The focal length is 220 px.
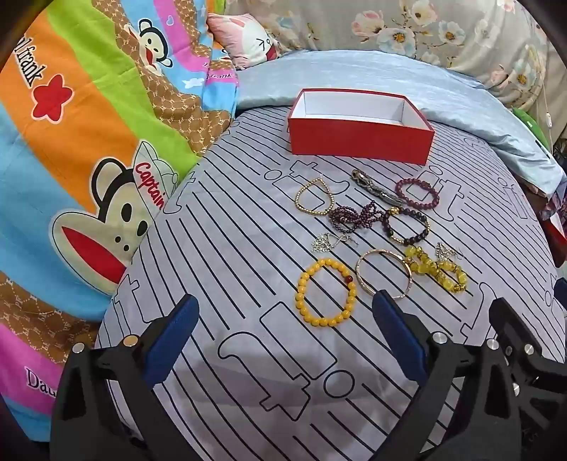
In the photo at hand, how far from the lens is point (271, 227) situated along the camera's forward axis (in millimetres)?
256

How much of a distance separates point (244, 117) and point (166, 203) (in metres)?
0.302

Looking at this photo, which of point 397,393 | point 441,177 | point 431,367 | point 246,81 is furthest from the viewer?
point 246,81

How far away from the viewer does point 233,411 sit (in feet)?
0.444

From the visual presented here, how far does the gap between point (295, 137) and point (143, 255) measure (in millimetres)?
280

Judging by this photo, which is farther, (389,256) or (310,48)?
(310,48)

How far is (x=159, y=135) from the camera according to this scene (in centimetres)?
30.8

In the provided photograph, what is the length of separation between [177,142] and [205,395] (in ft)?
1.355

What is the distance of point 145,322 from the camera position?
0.627 ft

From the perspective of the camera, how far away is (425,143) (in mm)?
263

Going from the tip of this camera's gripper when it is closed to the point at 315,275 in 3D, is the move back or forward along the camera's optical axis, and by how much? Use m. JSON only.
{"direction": "forward", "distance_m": 0.081}

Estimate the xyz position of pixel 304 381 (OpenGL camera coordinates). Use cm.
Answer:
(1.8, -12.5, -14.9)

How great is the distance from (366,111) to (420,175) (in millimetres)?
218

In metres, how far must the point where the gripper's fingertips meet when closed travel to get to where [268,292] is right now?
0.082

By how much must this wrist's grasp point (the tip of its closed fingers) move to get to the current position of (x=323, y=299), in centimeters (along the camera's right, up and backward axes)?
(3.7, -3.0, -6.5)

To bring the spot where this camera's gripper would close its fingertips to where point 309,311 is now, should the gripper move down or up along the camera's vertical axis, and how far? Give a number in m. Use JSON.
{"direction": "down", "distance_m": 0.040}

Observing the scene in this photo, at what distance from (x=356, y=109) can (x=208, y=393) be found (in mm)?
537

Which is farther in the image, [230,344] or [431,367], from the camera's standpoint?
[230,344]

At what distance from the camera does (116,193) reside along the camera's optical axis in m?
0.227

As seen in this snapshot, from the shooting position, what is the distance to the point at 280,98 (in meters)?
0.464

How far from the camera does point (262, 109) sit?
1.622 ft

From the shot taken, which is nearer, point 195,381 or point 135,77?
point 195,381

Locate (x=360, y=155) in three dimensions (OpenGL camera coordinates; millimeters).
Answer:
(122, 118, -314)

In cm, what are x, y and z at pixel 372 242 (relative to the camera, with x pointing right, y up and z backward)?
(9.8, -1.3, -22.7)

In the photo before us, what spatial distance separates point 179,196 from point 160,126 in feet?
0.492

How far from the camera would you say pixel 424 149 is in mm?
272

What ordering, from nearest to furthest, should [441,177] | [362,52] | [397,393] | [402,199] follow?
[397,393], [402,199], [441,177], [362,52]
